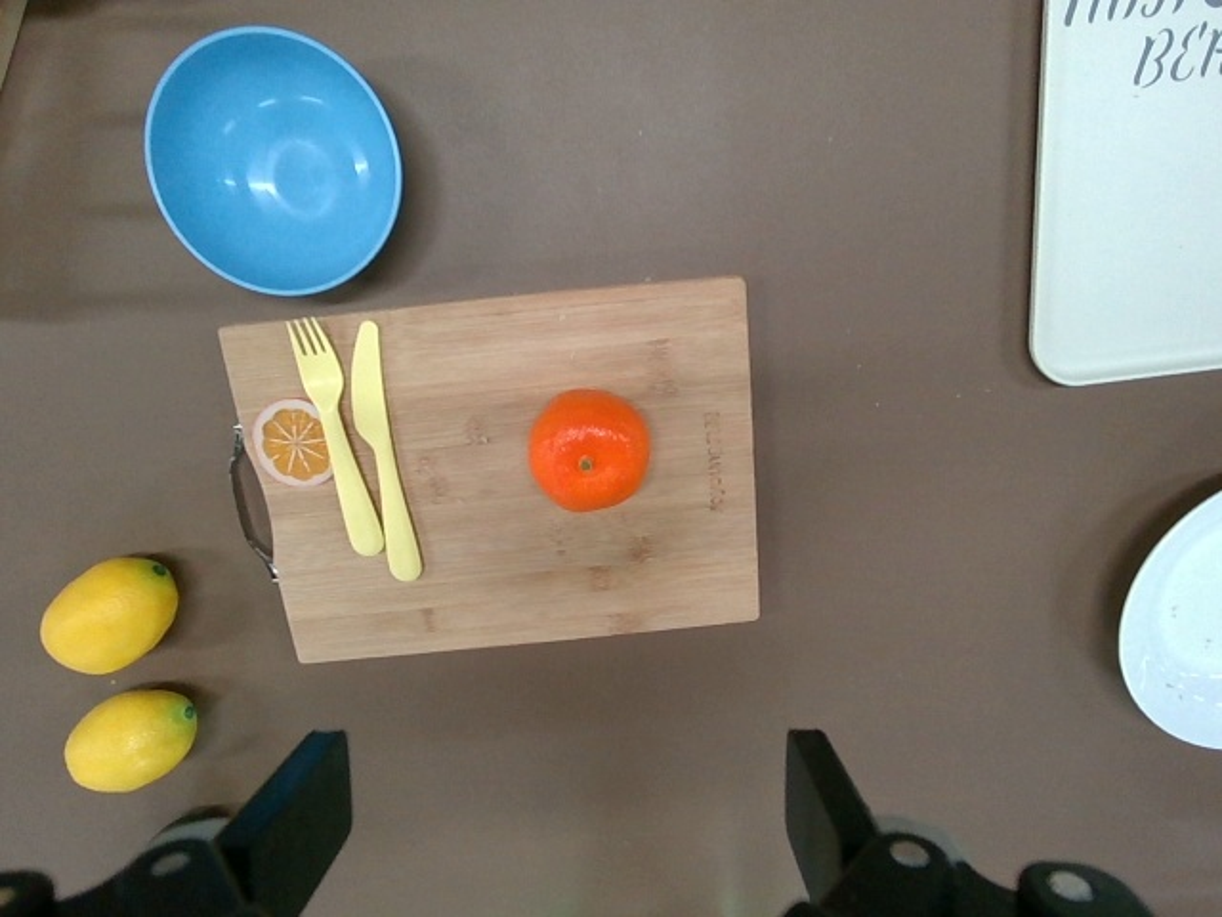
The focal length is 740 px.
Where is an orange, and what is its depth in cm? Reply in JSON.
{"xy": [587, 438], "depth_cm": 42.5}
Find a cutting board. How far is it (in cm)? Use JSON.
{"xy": [520, 568], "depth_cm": 50.7}
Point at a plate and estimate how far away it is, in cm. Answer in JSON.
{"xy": [1173, 606], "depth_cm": 54.1}
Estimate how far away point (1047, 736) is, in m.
0.577
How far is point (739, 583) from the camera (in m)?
0.515
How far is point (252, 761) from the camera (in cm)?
55.5
